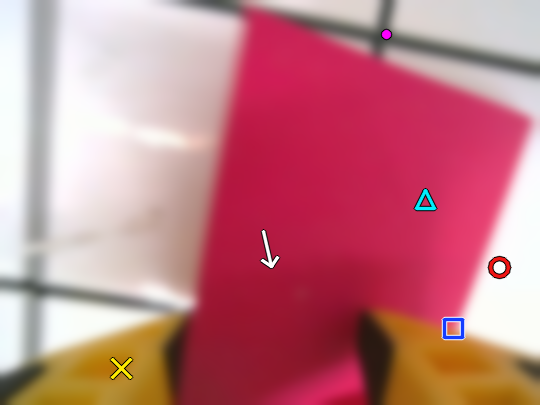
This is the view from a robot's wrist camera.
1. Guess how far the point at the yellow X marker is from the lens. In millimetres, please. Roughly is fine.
72
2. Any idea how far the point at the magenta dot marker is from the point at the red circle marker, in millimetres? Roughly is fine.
90
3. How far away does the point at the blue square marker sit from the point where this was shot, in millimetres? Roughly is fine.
121
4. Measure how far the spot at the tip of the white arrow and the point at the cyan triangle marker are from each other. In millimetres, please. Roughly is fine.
54
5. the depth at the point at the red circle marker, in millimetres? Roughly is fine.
119
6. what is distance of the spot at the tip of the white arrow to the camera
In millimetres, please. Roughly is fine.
102
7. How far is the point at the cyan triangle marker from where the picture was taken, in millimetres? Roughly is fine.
106
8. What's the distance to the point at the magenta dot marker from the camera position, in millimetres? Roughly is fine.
101
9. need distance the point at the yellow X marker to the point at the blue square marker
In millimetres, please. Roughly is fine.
111
